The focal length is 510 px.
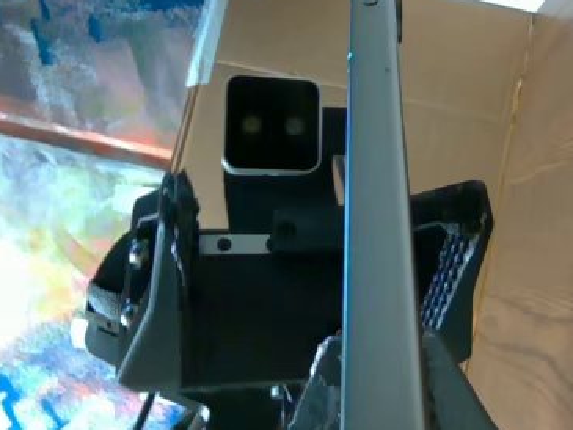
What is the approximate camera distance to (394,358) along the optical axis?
0.065 metres

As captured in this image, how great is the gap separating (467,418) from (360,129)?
0.052 m

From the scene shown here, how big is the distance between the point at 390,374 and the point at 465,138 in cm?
88.2

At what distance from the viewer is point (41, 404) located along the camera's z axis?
101.1cm

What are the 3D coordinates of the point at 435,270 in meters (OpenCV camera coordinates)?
(0.048, 0.018, 0.159)

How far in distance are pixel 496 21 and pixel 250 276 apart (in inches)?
34.55

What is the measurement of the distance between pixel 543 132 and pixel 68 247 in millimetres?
838

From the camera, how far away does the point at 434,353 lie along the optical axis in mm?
80

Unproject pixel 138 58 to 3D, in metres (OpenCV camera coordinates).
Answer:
(-0.262, -0.285, 0.961)

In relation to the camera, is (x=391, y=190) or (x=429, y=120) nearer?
(x=391, y=190)

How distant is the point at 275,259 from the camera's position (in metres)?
0.199

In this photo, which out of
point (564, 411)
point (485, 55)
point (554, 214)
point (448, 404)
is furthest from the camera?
point (485, 55)

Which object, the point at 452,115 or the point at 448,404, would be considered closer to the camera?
the point at 448,404

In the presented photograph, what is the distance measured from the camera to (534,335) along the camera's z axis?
0.572 meters

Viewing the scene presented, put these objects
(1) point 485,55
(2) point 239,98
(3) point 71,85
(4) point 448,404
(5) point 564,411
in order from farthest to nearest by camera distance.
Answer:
(3) point 71,85 > (1) point 485,55 > (5) point 564,411 > (2) point 239,98 > (4) point 448,404

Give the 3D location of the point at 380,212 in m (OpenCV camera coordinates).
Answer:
(0.015, 0.000, 0.081)

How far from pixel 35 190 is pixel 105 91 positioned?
0.221m

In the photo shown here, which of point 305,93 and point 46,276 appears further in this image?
point 46,276

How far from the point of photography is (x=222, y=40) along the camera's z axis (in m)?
0.935

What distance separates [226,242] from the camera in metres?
0.198

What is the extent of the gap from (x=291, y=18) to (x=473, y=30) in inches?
13.19

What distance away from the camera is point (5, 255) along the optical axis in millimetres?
1014

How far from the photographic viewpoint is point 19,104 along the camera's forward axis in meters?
1.000
